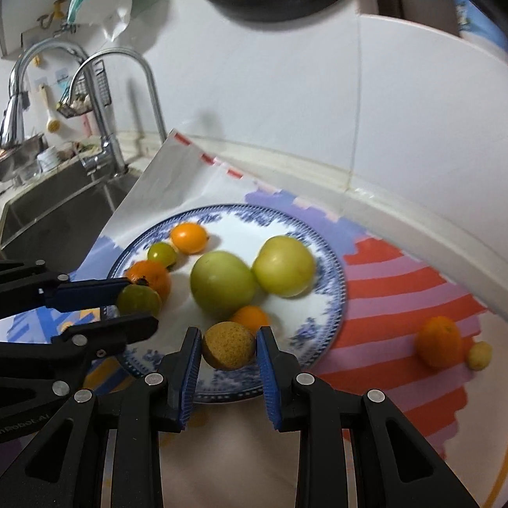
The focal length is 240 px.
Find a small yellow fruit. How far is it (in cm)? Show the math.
Location: (228, 346)
Endpoints: (228, 321), (228, 370)
Span in the image = 370 - 321 = 49 px
True span ≈ 2.5 cm
Depth = focal length * true span / span in the image = 240 * 2.5 / 49 = 12.2 cm
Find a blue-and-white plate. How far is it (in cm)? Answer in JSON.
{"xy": [306, 321], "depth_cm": 17.4}
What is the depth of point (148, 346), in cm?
17.2
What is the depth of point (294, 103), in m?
0.22
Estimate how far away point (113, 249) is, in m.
0.28
